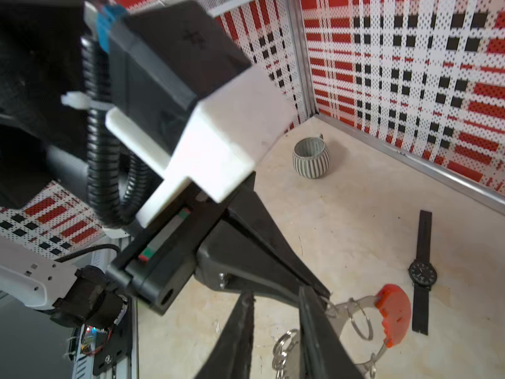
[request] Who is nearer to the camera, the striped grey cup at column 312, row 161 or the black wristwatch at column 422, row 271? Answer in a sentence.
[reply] From the camera's viewpoint, the closer of the striped grey cup at column 312, row 161 and the black wristwatch at column 422, row 271 is the black wristwatch.
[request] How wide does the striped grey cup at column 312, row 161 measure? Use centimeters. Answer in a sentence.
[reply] The true width of the striped grey cup at column 312, row 161 is 9.4 centimeters.
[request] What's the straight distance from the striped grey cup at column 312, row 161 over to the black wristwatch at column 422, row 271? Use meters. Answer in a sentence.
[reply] Between the striped grey cup at column 312, row 161 and the black wristwatch at column 422, row 271, the distance is 0.306 meters.
